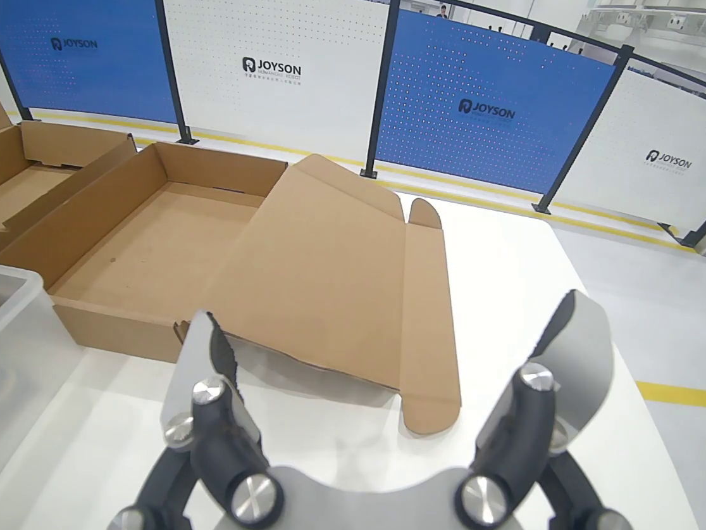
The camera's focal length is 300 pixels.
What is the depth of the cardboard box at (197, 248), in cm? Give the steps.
True size ≈ 48.2 cm
Edges: (54, 211), (451, 316)
Size in pixels = √((451 - 54)² + (316 - 211)²) = 411 px
Depth = focal length × true size / size in pixels = 300 × 48.2 / 411 = 35.2 cm
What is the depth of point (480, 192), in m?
2.508
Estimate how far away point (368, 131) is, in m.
2.265
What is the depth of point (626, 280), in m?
1.927
